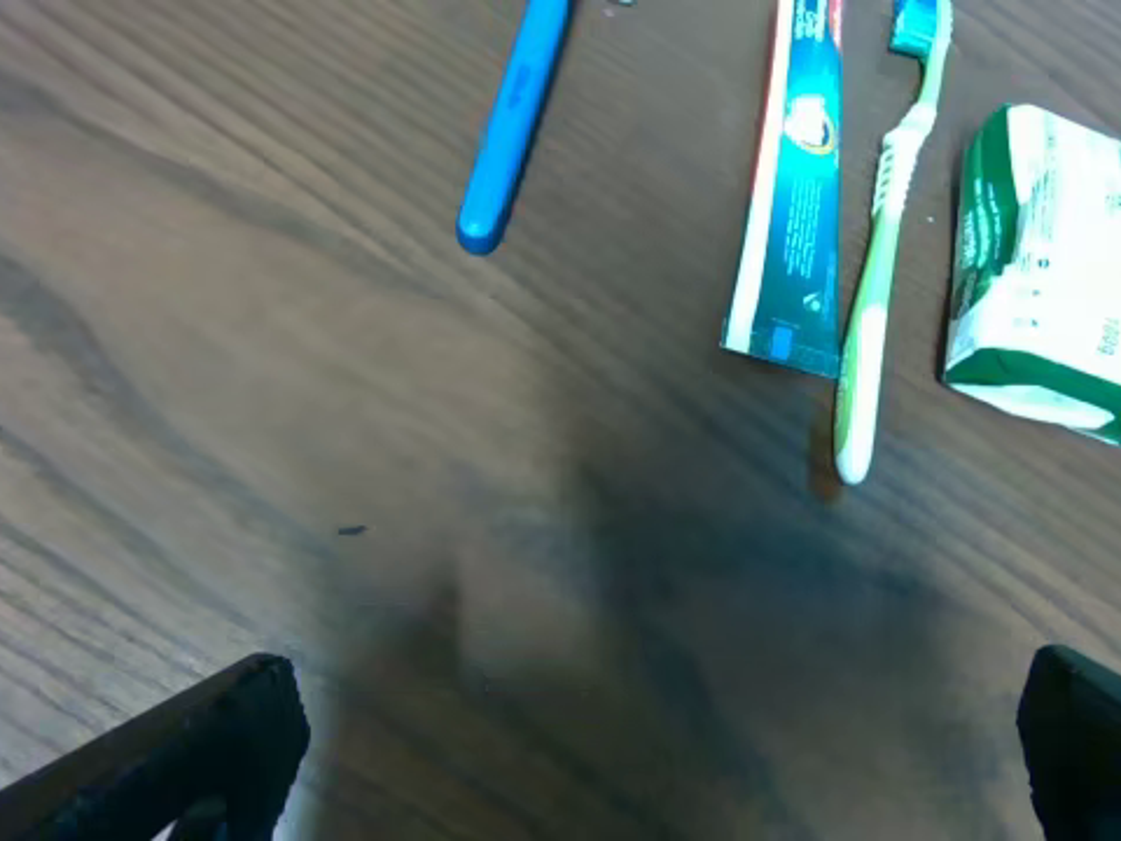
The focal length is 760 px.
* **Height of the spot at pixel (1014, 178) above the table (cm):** 2.6
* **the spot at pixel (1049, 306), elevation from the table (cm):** 3.1
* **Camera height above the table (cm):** 17.4
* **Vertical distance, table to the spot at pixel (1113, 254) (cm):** 3.2
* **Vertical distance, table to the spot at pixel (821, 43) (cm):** 1.8
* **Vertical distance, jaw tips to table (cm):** 7.4
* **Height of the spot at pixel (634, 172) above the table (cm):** 0.0
